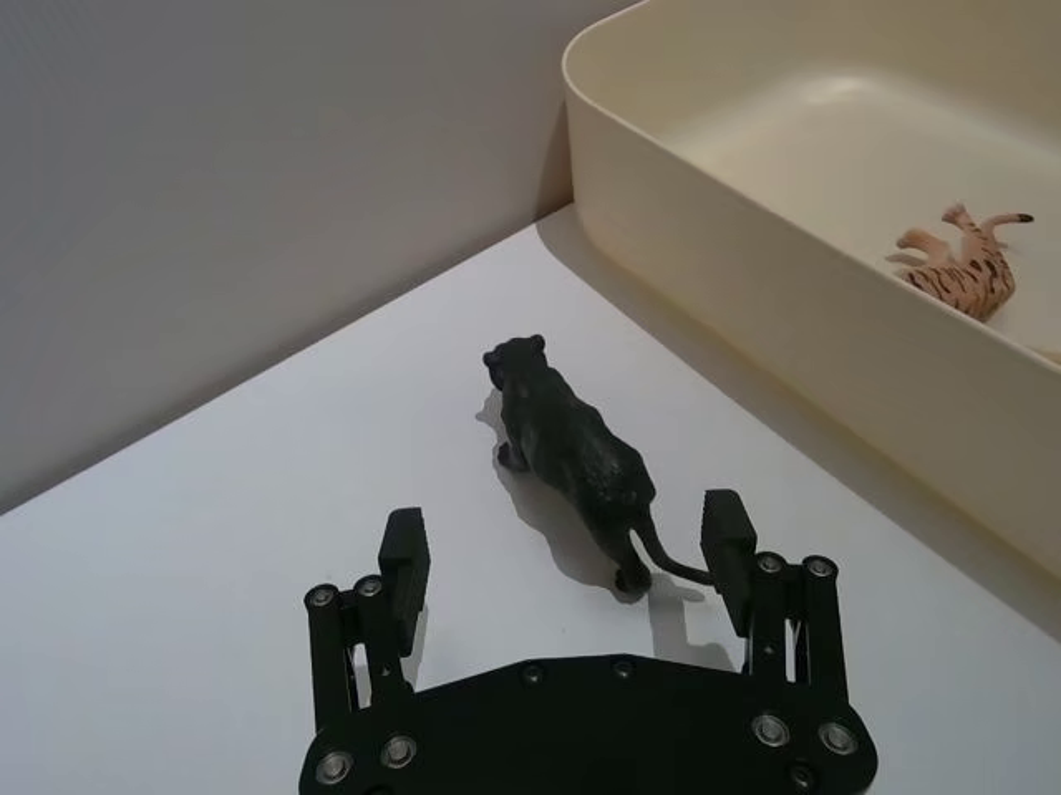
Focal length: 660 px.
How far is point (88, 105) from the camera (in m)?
0.177
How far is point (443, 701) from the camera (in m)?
0.115
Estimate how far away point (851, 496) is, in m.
0.224
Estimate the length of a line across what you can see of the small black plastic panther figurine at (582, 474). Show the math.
Actual size: about 9.1 cm
Endpoints: (482, 355), (665, 572)
Size in the image = sqrt((665 - 482)^2 + (572 - 355)^2) = 284 px
